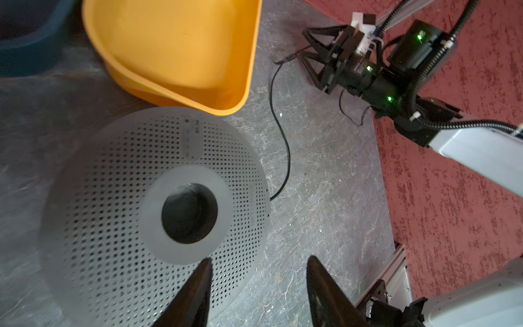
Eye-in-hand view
<question>Were the spool dragged directly toward the gripper, would it drift left or right in this view?</question>
<answer>right</answer>
<question>Suppose a toy car drives from the yellow bin located at [177, 49] straight to the photo's left side. Does it have to cross the middle of the photo?</question>
<answer>no</answer>
